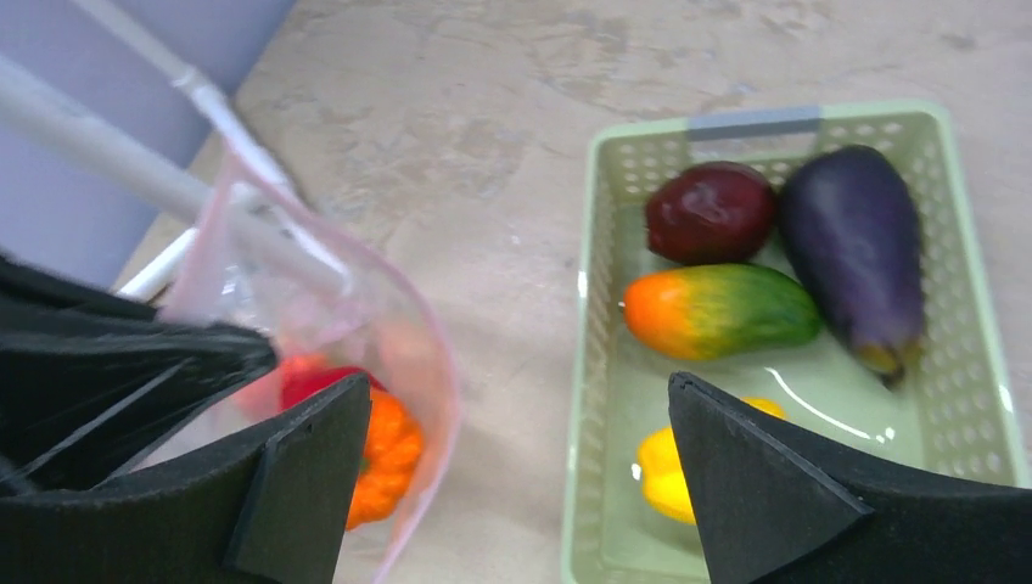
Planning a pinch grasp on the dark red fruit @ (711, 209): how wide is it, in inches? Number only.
3.2
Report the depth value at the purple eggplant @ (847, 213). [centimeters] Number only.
30.8
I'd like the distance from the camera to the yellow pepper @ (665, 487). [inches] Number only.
11.7
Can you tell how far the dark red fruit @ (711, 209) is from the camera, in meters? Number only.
0.336
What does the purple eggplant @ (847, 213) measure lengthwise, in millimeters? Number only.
136
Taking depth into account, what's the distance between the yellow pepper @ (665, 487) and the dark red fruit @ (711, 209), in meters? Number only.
0.172
